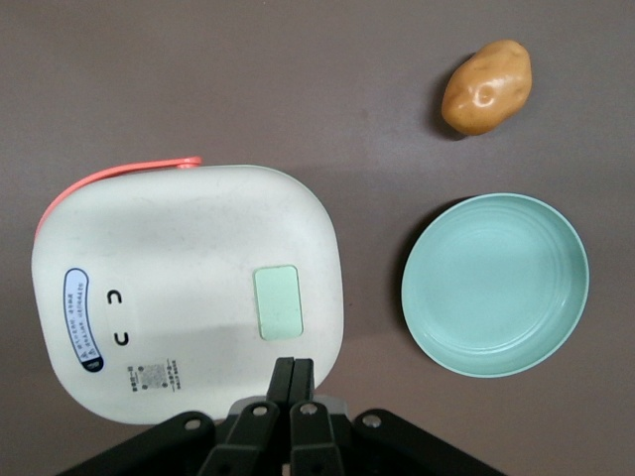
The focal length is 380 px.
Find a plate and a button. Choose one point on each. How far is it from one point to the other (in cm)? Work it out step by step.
Plate: pixel (494, 283), depth: about 41.2 cm
Button: pixel (277, 301), depth: about 22.3 cm
Gap across the image: about 21.3 cm
Depth gap = 41.2 - 22.3 = 18.9 cm
Distance = sqrt(gap across the image^2 + depth gap^2) = sqrt(21.3^2 + 18.9^2) = 28.5 cm
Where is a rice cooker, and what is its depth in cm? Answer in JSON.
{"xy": [189, 287], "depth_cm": 21.8}
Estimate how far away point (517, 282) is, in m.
0.413
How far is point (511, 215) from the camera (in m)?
0.395
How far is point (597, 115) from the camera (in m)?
0.393
